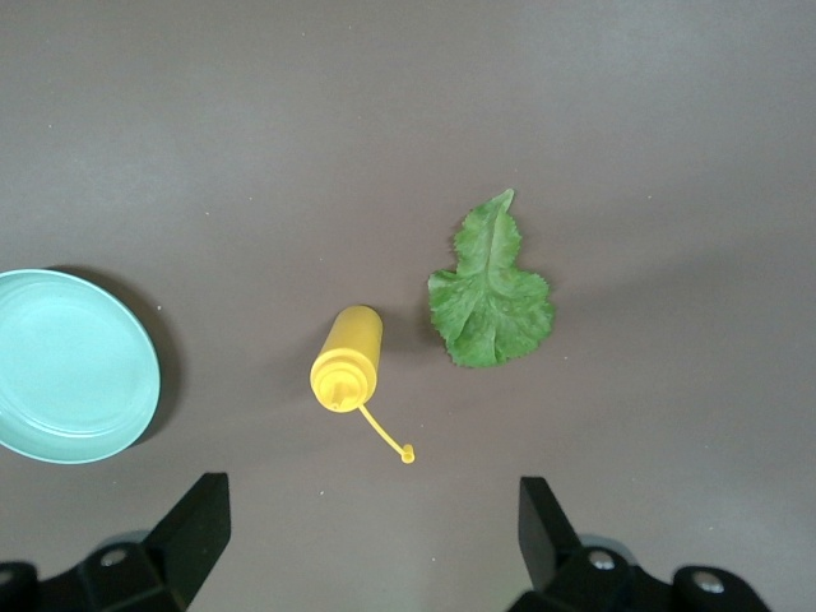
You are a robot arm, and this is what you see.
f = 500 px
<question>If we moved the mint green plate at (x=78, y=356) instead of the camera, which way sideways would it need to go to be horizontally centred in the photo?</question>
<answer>Right</answer>
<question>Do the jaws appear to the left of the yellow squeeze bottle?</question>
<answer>No</answer>
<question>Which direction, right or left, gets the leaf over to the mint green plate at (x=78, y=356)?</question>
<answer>Left</answer>
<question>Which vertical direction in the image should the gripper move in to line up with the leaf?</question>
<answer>Up</answer>
